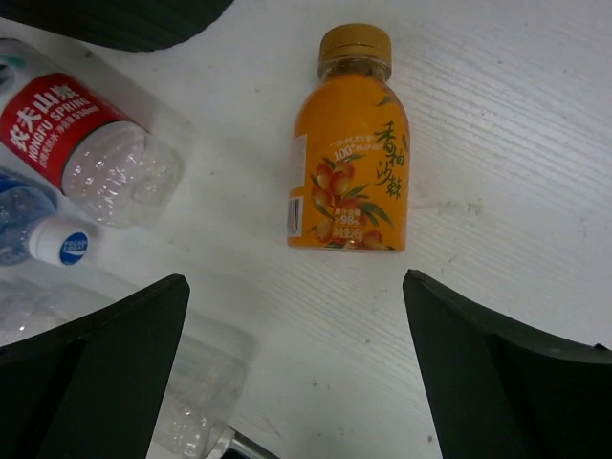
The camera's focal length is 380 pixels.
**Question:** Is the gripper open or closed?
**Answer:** The gripper is open.

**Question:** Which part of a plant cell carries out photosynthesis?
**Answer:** The chloroplast

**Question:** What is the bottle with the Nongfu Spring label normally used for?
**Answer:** It is normally used to hold drinking water.

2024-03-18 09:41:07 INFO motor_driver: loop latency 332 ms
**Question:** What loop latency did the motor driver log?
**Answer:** The motor driver logged a loop latency of 332 ms.

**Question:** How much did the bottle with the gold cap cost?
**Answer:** I can't tell its price from the photo.

**Question:** Suppose you drive the end effector forward by 24 cm. Would you still come up short of the red-label bottle at column 87, row 143?
**Answer:** no

**Question:** Where does the unlabelled bottle at column 191, row 382 sit laterally compared with the fingertips? Answer in a sentence.
**Answer:** The left/right gap between the gripper fingers and the unlabelled bottle at column 191, row 382 measures 8.7 cm left.

